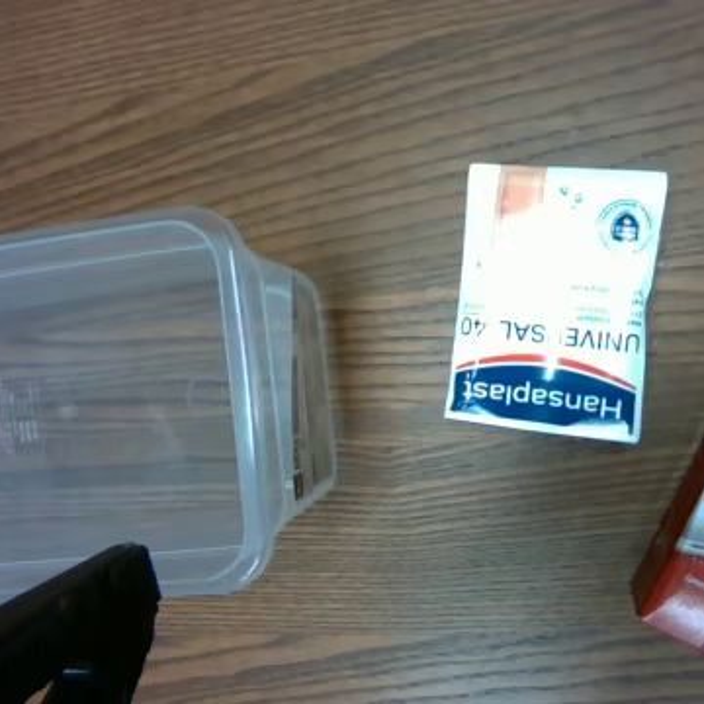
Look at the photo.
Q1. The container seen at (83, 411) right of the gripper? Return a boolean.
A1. false

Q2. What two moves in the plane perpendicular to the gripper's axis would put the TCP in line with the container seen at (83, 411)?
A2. You'd move 0.197 meters to the left and 0.100 meters down.

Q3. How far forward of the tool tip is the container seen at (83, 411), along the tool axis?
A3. It's 0.220 meters.

